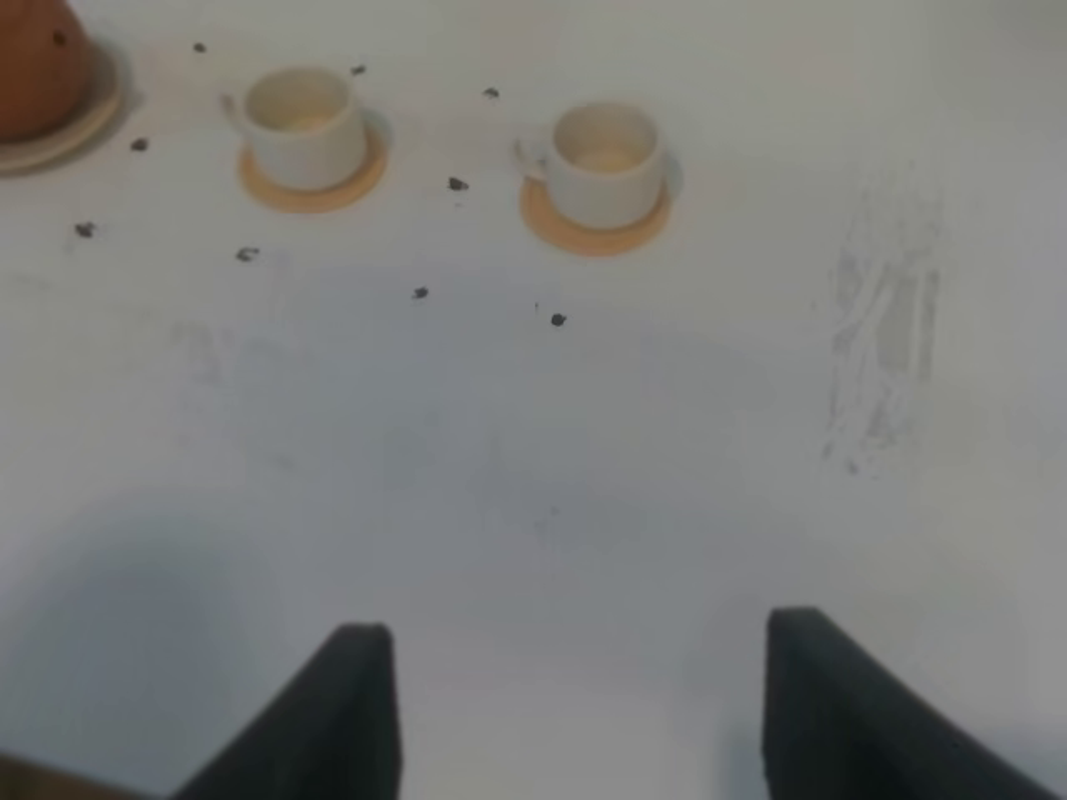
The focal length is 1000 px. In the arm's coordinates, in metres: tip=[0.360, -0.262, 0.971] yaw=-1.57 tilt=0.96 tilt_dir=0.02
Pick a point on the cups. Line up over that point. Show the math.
Cups: at (302, 119)
Going straight down, the gripper lands: below the image
Error right in the image ≈ -0.120 m
Error up in the image ≈ 0.349 m
Image right, in the arm's axes = (cos(yaw), sin(yaw)) = (cos(-1.57), sin(-1.57)) = (0.001, -1.000)
Image up, in the arm's axes = (-sin(yaw), cos(yaw)) = (1.000, 0.001)
Move = error right * image right + error up * image up = -0.120 * (0.001, -1.000) + 0.349 * (1.000, 0.001) = (0.349, 0.120) m
New position = tip + move = (0.360, -0.262) + (0.349, 0.120) = (0.709, -0.142) m
Distance to move = sqrt(0.349^2 + 0.120^2) = 0.369 m
Lined up before moving (within 0.02 m)? 0.369 >= 0.02, so no
